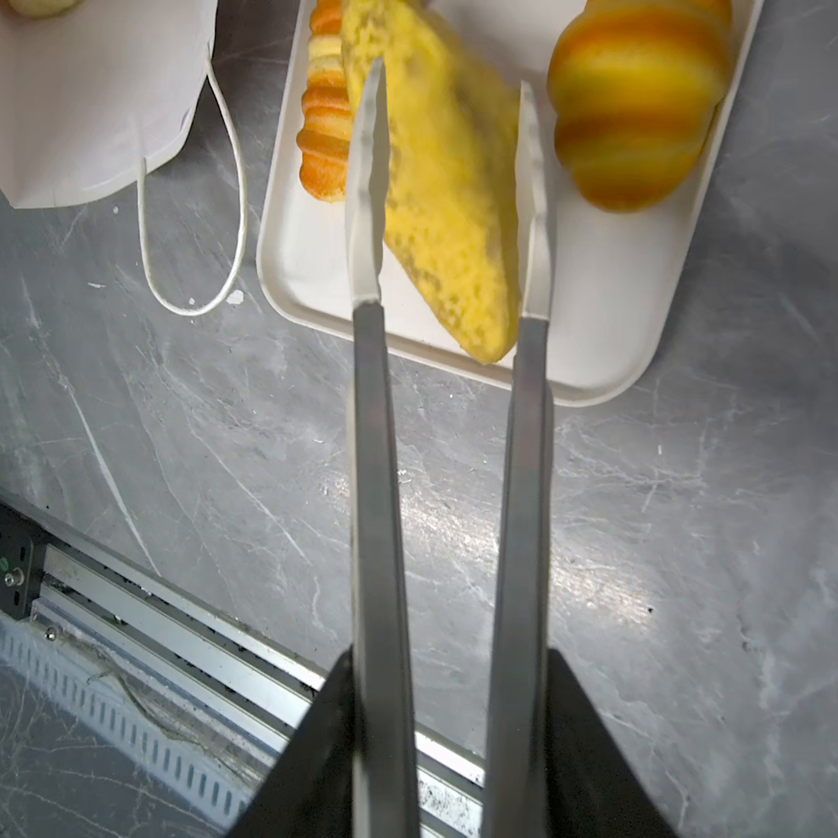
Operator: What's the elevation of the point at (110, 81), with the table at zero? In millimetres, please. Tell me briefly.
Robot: It's 23 mm up.
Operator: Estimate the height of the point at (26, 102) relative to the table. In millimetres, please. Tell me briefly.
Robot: It's 44 mm up.
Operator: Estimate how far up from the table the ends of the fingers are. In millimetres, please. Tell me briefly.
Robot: The tips are 150 mm up.
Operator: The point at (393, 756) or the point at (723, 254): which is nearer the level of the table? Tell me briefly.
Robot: The point at (723, 254) is lower.
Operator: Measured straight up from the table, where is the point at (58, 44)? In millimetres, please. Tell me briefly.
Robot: Its height is 27 mm.
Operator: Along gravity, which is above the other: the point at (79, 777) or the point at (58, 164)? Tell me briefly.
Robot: The point at (58, 164) is higher.
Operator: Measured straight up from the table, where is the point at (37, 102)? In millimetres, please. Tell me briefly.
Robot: It's 41 mm up.
